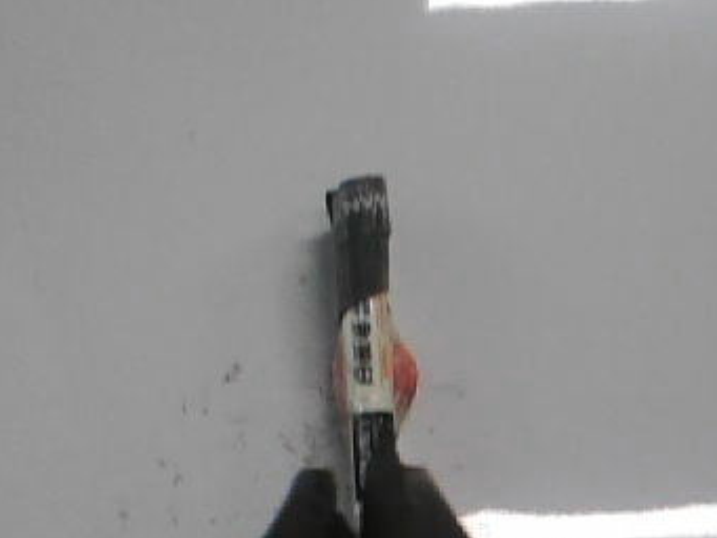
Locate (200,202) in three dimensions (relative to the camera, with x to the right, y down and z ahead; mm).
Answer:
(-57, -24, 375)

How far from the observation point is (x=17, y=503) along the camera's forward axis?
0.343 m

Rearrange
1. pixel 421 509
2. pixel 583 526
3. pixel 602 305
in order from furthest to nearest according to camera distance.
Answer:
1. pixel 602 305
2. pixel 583 526
3. pixel 421 509

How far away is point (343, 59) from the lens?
39.2 centimetres

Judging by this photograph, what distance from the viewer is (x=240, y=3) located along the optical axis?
397 mm

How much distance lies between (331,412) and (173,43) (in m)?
0.152

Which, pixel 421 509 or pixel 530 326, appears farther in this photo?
pixel 530 326

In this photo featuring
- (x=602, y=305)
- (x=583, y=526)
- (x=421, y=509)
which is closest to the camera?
(x=421, y=509)

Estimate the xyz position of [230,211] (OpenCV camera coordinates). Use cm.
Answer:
(-4.6, -2.1, 37.4)

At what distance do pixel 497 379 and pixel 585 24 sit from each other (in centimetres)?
14.3

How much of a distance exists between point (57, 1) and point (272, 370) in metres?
0.164

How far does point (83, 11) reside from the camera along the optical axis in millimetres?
394

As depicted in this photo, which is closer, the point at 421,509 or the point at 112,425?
the point at 421,509

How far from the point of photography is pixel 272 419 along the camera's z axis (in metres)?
0.353

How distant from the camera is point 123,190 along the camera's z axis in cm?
37.5

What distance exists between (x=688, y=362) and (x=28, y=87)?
0.259 metres

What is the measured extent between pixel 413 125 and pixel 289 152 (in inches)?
1.86

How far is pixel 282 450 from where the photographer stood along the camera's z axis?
35.0 cm

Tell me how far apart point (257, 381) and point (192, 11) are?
14.5cm

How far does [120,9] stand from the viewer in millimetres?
395

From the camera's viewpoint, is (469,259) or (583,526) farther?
(469,259)

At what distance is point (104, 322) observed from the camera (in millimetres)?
361

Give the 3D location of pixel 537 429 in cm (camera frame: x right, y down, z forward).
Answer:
(6.2, 5.6, 35.4)
